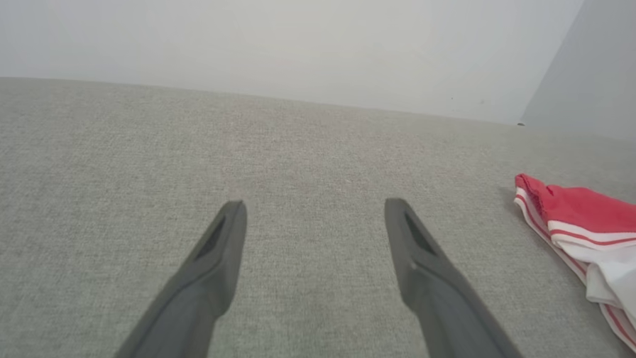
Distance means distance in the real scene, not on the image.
Length of the straight line joining pixel (x=316, y=21) and pixel (x=609, y=303)?
about 20.2 inches
I'd like to know the distance between pixel (x=412, y=83) and pixel (x=341, y=120).
about 13.1 inches
From the camera, how far is pixel (x=632, y=180)?
about 14.2 inches
Which has the larger depth value, pixel (x=412, y=83) or pixel (x=609, y=303)?
pixel (x=412, y=83)
